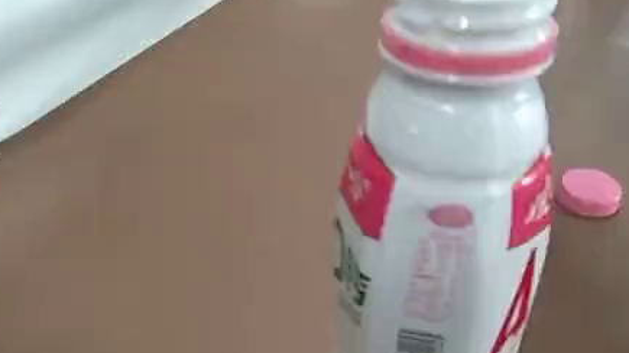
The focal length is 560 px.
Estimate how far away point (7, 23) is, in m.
0.65
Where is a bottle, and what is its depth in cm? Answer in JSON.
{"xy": [443, 240], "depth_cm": 14.4}
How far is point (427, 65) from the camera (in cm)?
12.7
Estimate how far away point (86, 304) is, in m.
0.31
